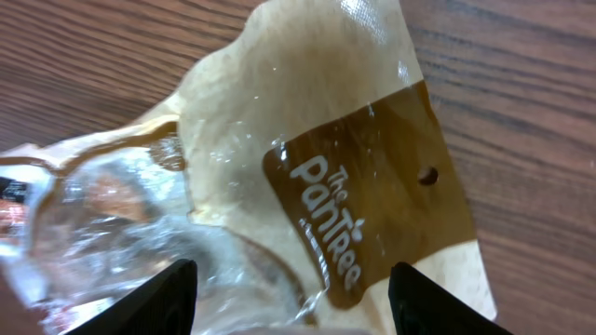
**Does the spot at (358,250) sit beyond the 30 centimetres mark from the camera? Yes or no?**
No.

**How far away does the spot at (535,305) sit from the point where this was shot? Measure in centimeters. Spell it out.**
Thirteen centimetres.

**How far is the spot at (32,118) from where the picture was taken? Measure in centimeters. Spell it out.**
Sixteen centimetres.

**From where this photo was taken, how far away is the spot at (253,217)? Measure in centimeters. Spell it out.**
Fourteen centimetres.

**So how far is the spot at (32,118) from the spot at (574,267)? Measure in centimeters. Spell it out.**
Twenty-six centimetres.

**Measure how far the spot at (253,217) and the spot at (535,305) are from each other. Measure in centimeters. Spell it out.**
Thirteen centimetres.

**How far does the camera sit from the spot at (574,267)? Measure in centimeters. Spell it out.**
Twelve centimetres.

